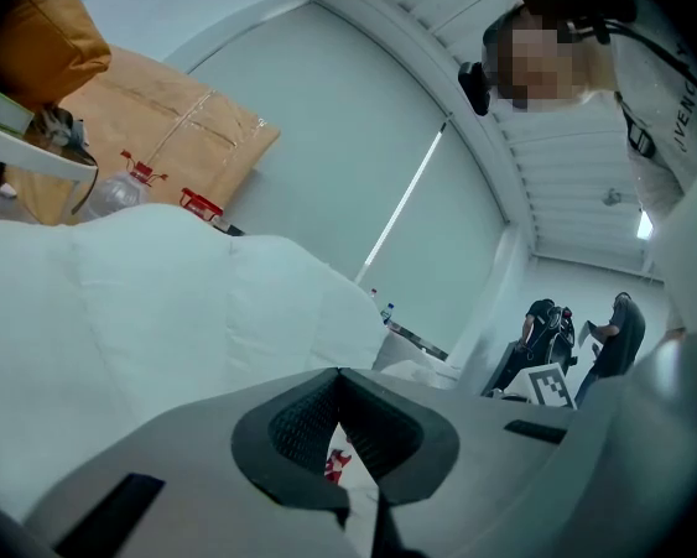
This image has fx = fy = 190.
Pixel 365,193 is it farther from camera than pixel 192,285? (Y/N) Y
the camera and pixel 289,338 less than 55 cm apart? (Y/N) Y
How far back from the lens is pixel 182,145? Roughly 55.2 cm.
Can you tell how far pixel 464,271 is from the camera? 205.4 cm or so.
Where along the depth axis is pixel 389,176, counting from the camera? 136.8 cm, roughly.
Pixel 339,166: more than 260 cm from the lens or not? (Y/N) N
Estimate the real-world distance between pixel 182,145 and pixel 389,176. approx 136.0 cm
